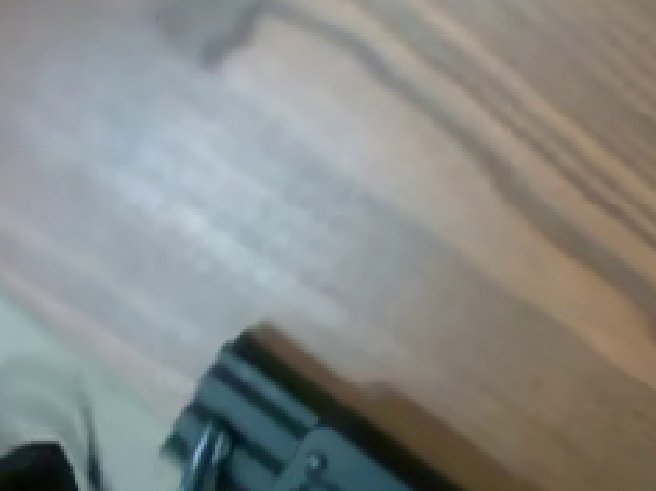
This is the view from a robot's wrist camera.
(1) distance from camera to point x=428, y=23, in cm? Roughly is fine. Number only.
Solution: 34
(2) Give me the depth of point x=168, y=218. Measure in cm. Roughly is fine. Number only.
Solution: 40
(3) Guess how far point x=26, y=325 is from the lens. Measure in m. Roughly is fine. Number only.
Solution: 0.47
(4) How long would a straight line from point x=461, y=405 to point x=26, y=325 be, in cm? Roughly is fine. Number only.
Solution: 22
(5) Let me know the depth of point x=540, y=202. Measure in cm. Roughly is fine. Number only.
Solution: 33
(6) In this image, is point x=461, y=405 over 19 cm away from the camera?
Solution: yes
